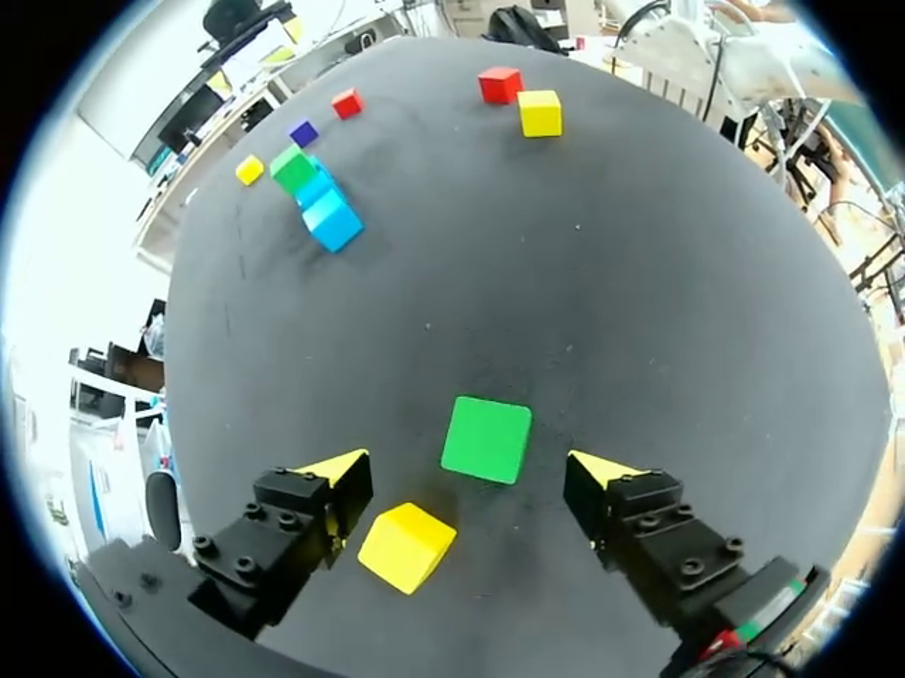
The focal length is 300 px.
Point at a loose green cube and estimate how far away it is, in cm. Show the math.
Position in the image: (487, 438)
Edge pixels: (447, 430), (527, 448)
Apparent size = sqrt((527 - 447)^2 + (448 - 430)^2) = 82 px
Physical size: about 3.1 cm
Depth = focal length * physical size / apparent size = 300 * 3.1 / 82 = 11.3 cm
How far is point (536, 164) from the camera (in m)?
0.177
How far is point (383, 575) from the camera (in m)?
0.098
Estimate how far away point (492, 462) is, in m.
0.104
